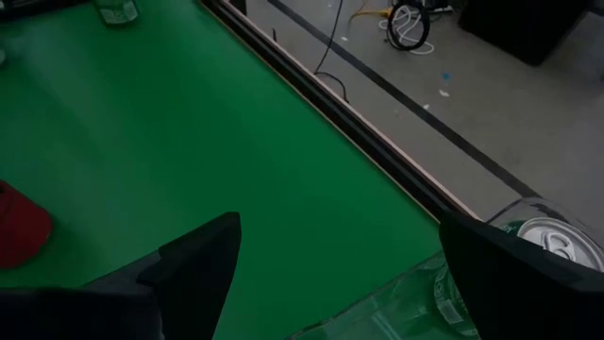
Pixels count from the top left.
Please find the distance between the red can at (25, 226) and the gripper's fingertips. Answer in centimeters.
30.7 cm
